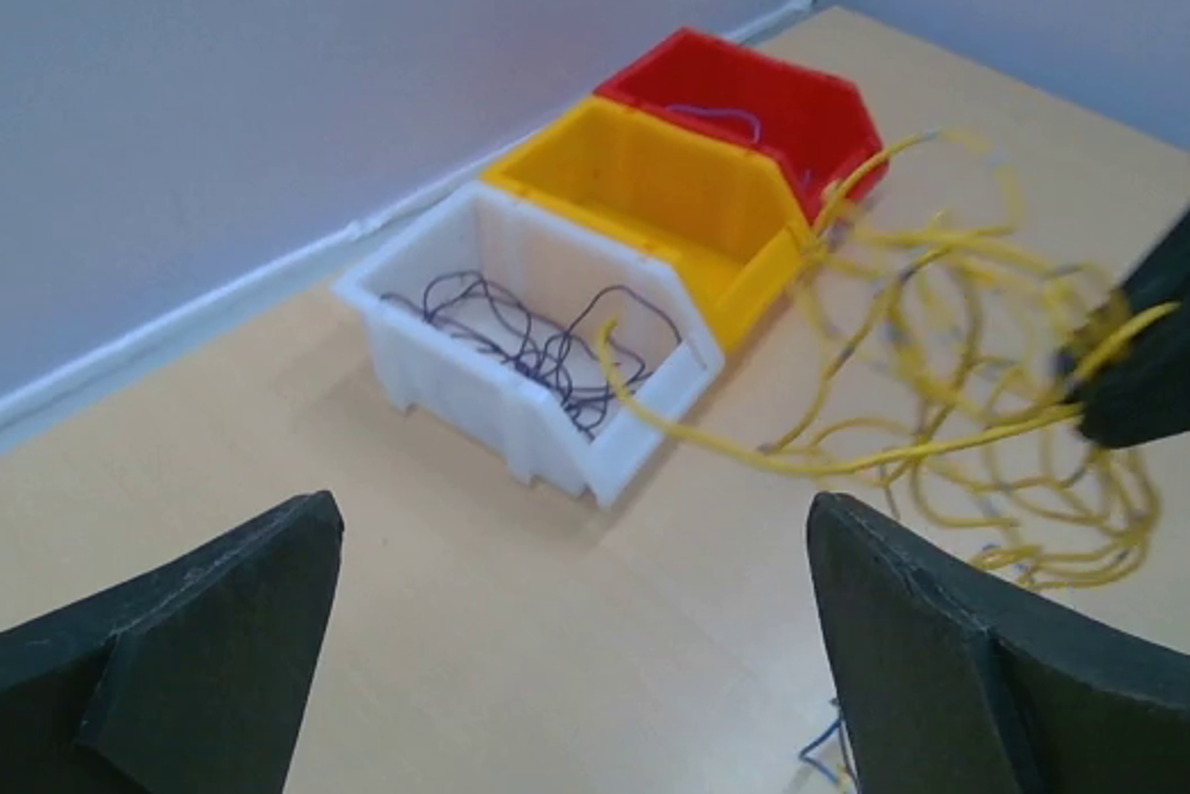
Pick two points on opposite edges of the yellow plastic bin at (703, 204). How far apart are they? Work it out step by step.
True size ≈ 18.3 cm
Edges: (556, 119), (787, 282)
Size in the image = √((787 - 556)² + (282 - 119)²) = 283 px
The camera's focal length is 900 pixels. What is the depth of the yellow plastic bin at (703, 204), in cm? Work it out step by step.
Distance from the camera = focal length × true size / size in the image = 900 × 18.3 / 283 = 58.2 cm
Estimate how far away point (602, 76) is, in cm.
73.7
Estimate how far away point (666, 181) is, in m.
0.594
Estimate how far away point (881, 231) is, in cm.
63.1
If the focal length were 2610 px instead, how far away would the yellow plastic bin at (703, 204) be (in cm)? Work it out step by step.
Distance from the camera = focal length × true size / size in the image = 2610 × 18.3 / 283 = 168.8 cm
